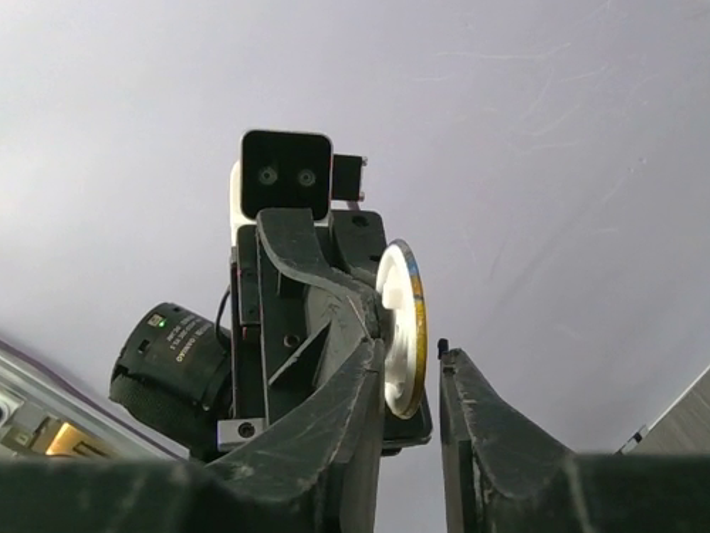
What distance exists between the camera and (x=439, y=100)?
1.983ft

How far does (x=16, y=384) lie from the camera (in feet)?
2.393

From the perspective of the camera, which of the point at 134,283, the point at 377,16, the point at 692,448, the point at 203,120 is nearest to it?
the point at 692,448

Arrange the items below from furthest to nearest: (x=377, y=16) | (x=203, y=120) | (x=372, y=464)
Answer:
(x=203, y=120) → (x=377, y=16) → (x=372, y=464)

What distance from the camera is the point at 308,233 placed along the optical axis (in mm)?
247

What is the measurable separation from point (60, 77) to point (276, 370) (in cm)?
55.7

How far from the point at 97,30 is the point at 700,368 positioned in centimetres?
71.6

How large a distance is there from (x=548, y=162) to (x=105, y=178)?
1.513 ft

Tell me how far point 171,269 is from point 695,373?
1.931 ft

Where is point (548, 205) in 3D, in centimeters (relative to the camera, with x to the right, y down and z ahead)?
(19.9, -6.3, 61.5)

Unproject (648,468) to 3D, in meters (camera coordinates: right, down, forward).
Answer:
(0.017, 0.011, 0.032)

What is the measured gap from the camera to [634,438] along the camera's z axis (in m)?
0.638

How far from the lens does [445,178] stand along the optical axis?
2.048ft

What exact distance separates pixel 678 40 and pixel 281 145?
457 millimetres

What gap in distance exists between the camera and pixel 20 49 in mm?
655

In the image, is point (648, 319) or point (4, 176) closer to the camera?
point (648, 319)

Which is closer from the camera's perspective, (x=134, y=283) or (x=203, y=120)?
(x=203, y=120)

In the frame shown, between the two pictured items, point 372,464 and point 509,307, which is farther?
point 509,307

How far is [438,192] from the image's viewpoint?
63.0 cm

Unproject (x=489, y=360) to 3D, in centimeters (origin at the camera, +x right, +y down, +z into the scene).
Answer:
(15.1, 10.5, 67.4)

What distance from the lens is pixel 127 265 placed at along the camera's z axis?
70.5cm

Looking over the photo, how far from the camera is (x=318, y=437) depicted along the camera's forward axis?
0.089m

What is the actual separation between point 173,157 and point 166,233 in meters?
0.083
